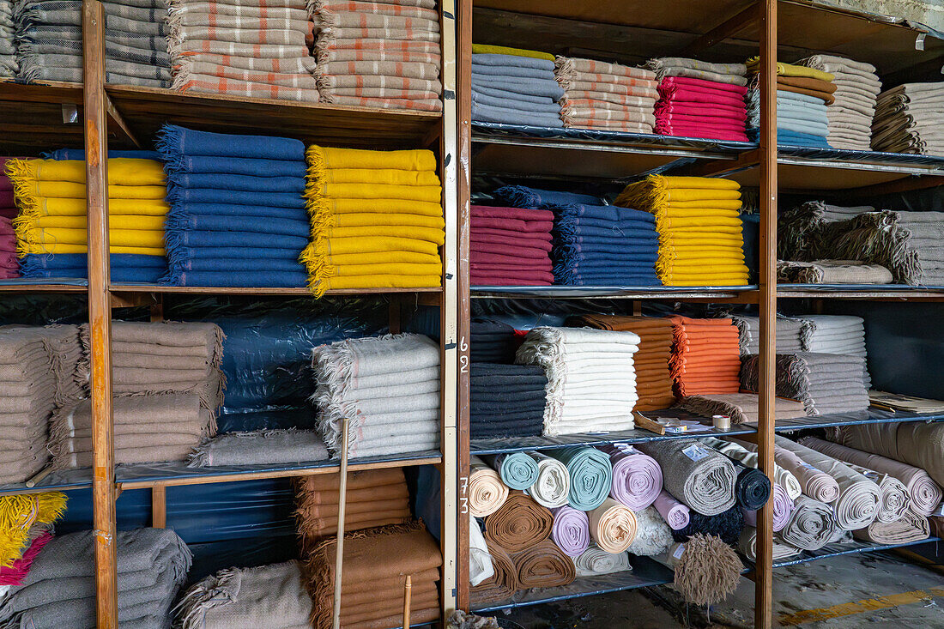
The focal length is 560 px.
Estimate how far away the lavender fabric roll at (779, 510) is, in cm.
246.5
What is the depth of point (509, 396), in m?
2.160
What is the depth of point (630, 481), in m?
2.375
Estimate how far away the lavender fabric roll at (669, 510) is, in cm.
232.6
